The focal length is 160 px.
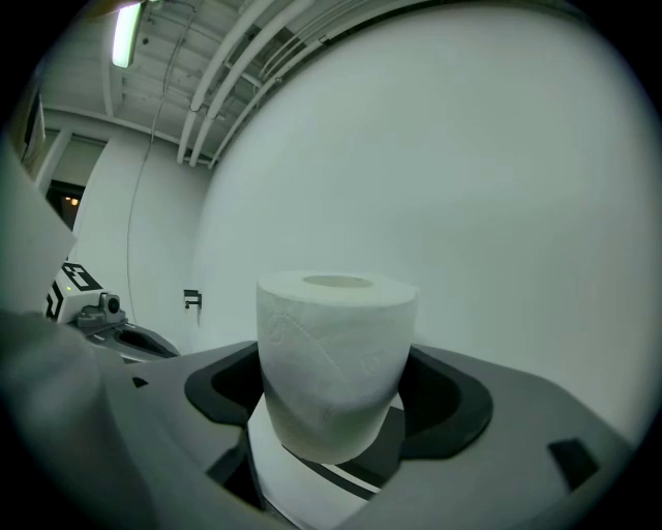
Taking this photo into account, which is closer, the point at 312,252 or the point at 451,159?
the point at 451,159

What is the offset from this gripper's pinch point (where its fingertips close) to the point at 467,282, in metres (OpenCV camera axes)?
(0.139, -0.036, 0.018)

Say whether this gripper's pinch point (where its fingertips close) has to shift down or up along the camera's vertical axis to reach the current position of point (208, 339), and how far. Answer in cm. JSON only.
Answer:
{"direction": "down", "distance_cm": 32.0}

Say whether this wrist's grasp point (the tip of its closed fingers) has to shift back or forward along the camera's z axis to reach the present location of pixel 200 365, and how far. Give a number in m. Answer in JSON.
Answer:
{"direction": "back", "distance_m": 0.055}

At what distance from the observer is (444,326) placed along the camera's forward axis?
13.1cm

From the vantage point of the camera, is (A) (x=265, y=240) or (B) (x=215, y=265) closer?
(A) (x=265, y=240)

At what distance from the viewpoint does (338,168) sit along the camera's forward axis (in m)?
0.243

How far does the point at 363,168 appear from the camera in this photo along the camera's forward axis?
0.213 m

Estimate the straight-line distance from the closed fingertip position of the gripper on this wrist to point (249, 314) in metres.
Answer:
0.325

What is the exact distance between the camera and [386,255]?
0.179 metres

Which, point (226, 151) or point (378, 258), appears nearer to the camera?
point (378, 258)

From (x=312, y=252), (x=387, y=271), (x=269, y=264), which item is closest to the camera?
(x=387, y=271)

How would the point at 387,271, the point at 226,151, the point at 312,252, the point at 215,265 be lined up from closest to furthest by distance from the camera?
the point at 387,271 → the point at 312,252 → the point at 215,265 → the point at 226,151

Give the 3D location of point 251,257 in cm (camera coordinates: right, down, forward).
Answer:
(-20.9, -1.8, 38.3)

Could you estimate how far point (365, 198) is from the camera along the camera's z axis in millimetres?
205

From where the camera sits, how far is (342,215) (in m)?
0.224

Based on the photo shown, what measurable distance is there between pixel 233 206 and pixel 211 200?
80.6 centimetres

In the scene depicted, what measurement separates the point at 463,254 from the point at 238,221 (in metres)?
0.606

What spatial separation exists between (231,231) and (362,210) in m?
0.535

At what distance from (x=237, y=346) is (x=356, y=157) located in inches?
11.16

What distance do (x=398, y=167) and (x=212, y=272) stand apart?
81.6 cm

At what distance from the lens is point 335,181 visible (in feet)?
0.796

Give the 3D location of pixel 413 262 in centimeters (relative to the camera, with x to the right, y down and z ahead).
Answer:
(8.9, -0.2, 15.9)

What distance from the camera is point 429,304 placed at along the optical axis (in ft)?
0.470

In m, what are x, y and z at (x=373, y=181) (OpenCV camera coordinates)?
(0.059, -0.115, 0.200)

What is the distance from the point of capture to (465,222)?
0.129 metres

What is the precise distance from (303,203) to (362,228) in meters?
0.142
